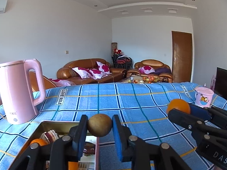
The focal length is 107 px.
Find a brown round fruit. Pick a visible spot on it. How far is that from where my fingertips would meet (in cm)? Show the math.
Where the fingertips would meet: pixel (99, 118), depth ≈ 13.1 cm
Brown round fruit: pixel (99, 125), depth ≈ 10.4 cm
Ahead = object depth − fingertip depth = 10.4 − 13.1 = -2.7 cm
Right of the fingertips ≈ 0.0 cm
Down from the fingertips ≈ 0.0 cm
Total distance = √(ahead² + right² + down²) = √((-2.7)² + 0.0² + 0.0²) = 2.7 cm
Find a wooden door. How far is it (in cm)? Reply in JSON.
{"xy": [181, 57], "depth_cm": 308.1}
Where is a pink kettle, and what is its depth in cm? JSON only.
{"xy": [18, 90], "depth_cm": 28.0}
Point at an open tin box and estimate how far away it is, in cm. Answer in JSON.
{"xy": [53, 123], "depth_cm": 25.0}
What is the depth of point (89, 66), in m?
2.955
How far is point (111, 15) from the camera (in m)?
3.751
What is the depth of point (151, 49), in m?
3.633
